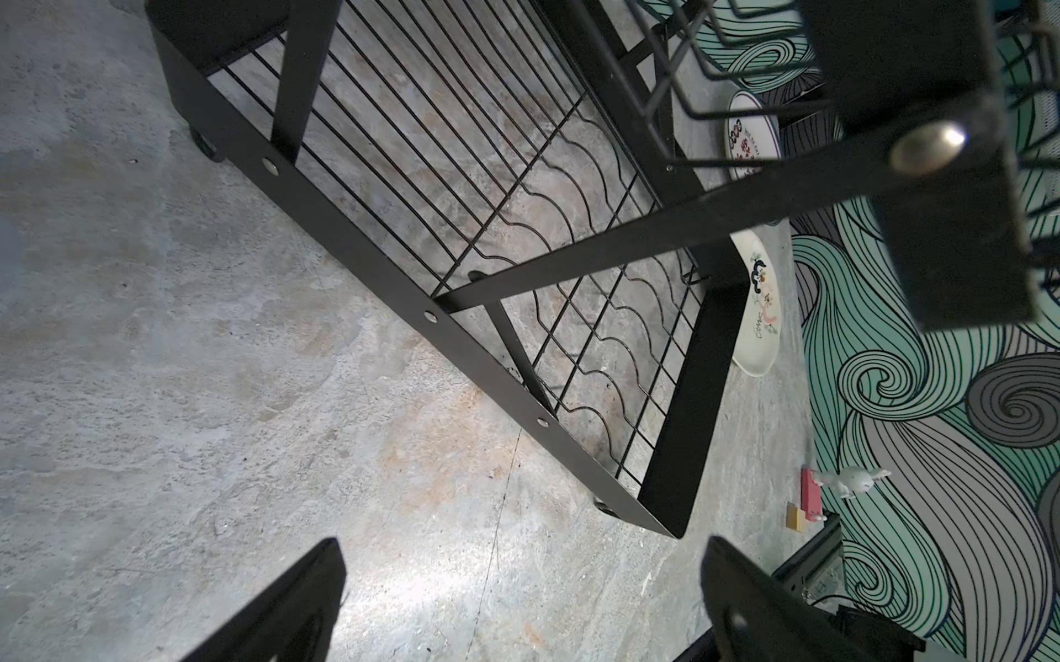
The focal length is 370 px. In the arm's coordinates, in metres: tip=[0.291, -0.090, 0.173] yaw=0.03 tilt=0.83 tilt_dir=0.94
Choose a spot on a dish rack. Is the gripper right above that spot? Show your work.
Dish rack: pixel (472, 141)
Spot straight below the gripper: (368, 465)
Gap right in the picture ~ 0.062 m
Gap up in the picture ~ 0.223 m
Picture right, in the arm's axes = (cos(yaw), sin(yaw)) = (cos(0.03), sin(0.03)) = (1.000, 0.030)
Picture up, in the arm's axes = (-sin(yaw), cos(yaw)) = (-0.030, 1.000)
Move = gap right * picture right + gap up * picture up = 0.062 * (1.000, 0.030) + 0.223 * (-0.030, 1.000) = (0.055, 0.225) m
Goal = tip + move = (0.291, -0.090) + (0.055, 0.225) = (0.346, 0.135) m
Distance to move = sqrt(0.055**2 + 0.225**2) = 0.232 m
Lined up (within 0.02 m)? 0.232 >= 0.02, so no
